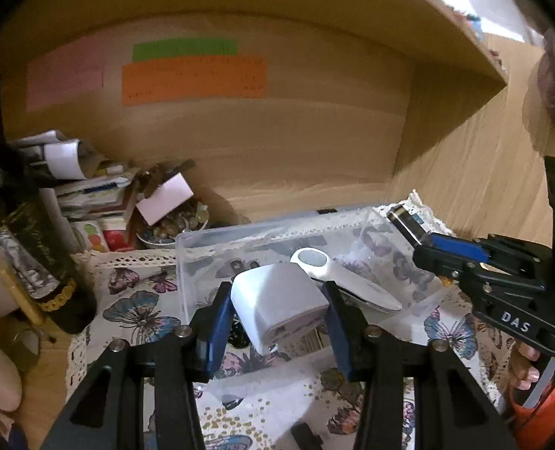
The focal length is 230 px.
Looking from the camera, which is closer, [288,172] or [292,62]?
[292,62]

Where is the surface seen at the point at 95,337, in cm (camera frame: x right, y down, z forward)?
(-19.8, 12.0, 16.9)

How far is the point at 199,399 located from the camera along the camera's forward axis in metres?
0.149

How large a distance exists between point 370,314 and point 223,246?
20.3 cm

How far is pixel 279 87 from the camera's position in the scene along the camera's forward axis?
301 mm

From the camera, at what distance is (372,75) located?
0.330 metres

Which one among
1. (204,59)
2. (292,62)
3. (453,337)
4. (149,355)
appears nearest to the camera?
(149,355)

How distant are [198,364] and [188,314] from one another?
97 millimetres

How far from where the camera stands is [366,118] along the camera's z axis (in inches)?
14.97

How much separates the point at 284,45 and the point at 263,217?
0.298 metres

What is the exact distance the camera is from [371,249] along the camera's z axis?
1.131 feet

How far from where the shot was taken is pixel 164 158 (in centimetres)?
29.9

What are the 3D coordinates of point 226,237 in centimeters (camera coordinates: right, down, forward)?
(-5.6, 1.3, 24.8)

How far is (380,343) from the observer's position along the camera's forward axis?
6.7 cm

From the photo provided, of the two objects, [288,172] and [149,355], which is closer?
[149,355]

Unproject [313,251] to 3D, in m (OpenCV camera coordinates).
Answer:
(0.043, 0.032, 0.276)

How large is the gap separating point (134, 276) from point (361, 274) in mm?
297

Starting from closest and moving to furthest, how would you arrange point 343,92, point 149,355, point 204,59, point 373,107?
1. point 149,355
2. point 204,59
3. point 343,92
4. point 373,107

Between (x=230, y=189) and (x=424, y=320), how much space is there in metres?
0.350

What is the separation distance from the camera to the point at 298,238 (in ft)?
1.158

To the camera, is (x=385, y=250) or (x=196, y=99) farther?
(x=385, y=250)

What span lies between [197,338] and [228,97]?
0.310 metres

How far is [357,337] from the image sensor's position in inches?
2.89
